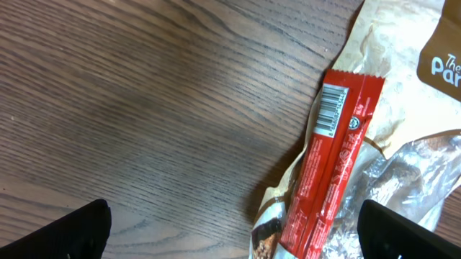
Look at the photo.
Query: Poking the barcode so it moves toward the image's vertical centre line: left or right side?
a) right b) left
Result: a) right
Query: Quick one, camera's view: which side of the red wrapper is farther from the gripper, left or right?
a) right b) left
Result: a) right
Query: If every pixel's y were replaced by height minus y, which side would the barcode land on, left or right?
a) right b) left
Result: a) right
